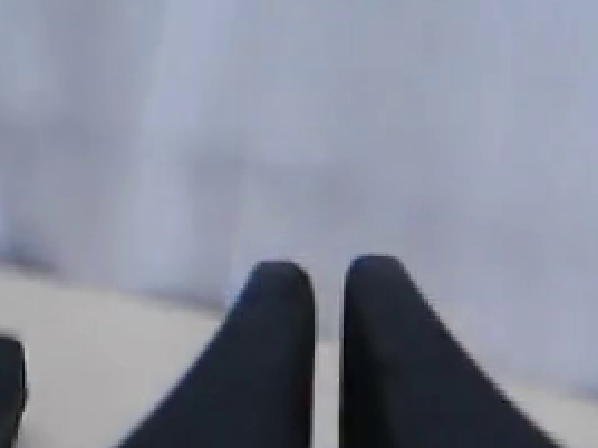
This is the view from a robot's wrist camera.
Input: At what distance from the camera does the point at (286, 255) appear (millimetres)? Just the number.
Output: 760
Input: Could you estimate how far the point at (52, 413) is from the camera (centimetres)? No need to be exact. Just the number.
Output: 67
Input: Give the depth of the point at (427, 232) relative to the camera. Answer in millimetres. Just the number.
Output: 728
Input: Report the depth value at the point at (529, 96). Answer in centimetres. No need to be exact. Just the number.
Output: 67
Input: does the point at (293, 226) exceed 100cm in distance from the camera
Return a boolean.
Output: False
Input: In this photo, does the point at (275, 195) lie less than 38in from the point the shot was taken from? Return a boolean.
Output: True
